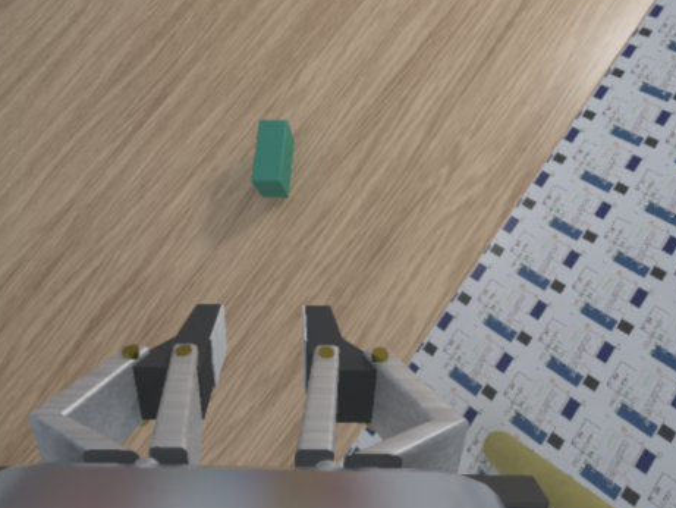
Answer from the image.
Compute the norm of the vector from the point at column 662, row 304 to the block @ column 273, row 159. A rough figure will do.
Straight line: 1189 mm.
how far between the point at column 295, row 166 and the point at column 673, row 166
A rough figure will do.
Best guess: 1276 mm.
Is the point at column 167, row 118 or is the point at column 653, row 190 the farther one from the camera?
the point at column 653, row 190
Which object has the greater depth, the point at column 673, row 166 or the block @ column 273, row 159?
The farther one is the point at column 673, row 166.
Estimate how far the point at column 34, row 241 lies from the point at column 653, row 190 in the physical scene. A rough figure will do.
roughly 1426 mm
